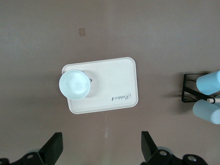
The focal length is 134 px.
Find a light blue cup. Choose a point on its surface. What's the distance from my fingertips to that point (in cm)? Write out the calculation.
Where the fingertips would meet: pixel (102, 134), depth ≈ 16.4 cm
Light blue cup: pixel (208, 82), depth ≈ 45.8 cm
Ahead = object depth − fingertip depth = 45.8 − 16.4 = 29.4 cm
Right of the fingertips ≈ 34.7 cm
Down from the fingertips ≈ -6.7 cm
Straight-line distance = √(ahead² + right² + down²) = √(29.4² + 34.7² + (-6.7)²) = 46.0 cm
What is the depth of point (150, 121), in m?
0.624
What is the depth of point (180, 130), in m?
0.642
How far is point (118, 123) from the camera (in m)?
0.619
